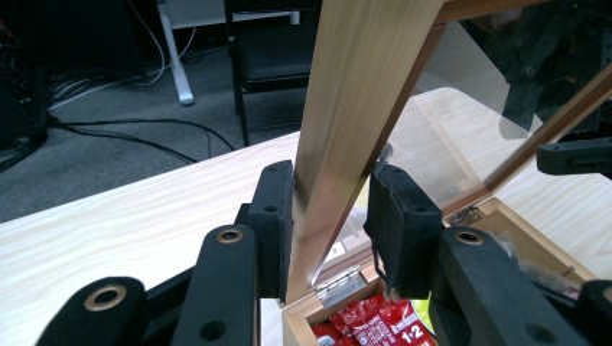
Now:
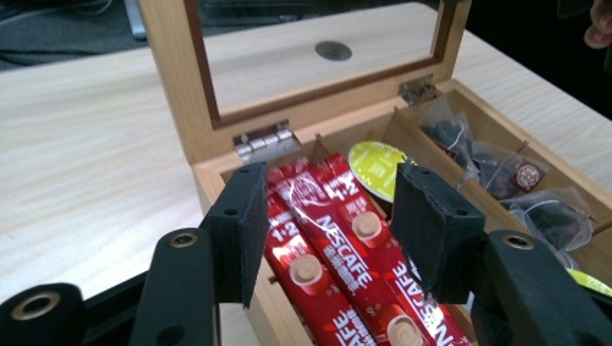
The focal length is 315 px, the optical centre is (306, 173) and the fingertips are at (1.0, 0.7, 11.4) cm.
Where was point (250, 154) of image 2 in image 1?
[326, 293]
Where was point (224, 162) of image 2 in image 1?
[308, 305]
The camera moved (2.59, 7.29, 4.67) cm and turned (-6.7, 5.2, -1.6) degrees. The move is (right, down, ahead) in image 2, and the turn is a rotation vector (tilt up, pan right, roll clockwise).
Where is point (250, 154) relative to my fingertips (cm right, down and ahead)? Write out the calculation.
Same point in image 1: (326, 293)
Lens distortion: small
Corrected for the turn = (326, 293) rotated by (6.7, -5.2, 1.6) degrees = (294, 252)
Parallax in y = 252 − 154 = 98 px
Pixels from centre = 252 − 173 = 79 px
Depth = (focal length × move down − pixels from centre × move ahead) ÷ parallax = (315 × 7.29 − 79 × 4.67) ÷ 98 = (2296.35 − 368.93) ÷ 98 = 1927.42 ÷ 98 = 19.7 cm
Right of the camera = (x − centre x) × depth ÷ focal length = (250 − 306) × 19.7 ÷ 315 = -3.5 cm
Down from the camera = (y − centre y) × depth ÷ focal length = (154 − 173) × 19.7 ÷ 315 = -1.2 cm
From the fingertips = (right, down, depth) − fingertips = (-3.5, -1.2, 19.7) − (1.0, 0.7, 11.4) = (-4.5, -1.9, 8.3) cm
Between the fingers? no
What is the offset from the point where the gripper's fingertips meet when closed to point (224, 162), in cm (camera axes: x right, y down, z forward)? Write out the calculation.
Same point in image 1: (308, 305)
Lens distortion: small
Corrected for the turn = (308, 305) rotated by (6.7, -5.2, 1.6) degrees = (277, 264)
Parallax in y = 264 − 162 = 102 px
Pixels from centre = 264 − 173 = 91 px
Depth = (focal length × move down − pixels from centre × move ahead) ÷ parallax = (315 × 7.29 − 91 × 4.67) ÷ 102 = (2296.35 − 424.97) ÷ 102 = 1871.38 ÷ 102 = 18.3 cm
Right of the camera = (x − centre x) × depth ÷ focal length = (224 − 306) × 18.3 ÷ 315 = -4.8 cm
Down from the camera = (y − centre y) × depth ÷ focal length = (162 − 173) × 18.3 ÷ 315 = -0.6 cm
From the fingertips = (right, down, depth) − fingertips = (-4.8, -0.6, 18.3) − (1.0, 0.7, 11.4) = (-5.8, -1.3, 6.9) cm
Between the fingers? no
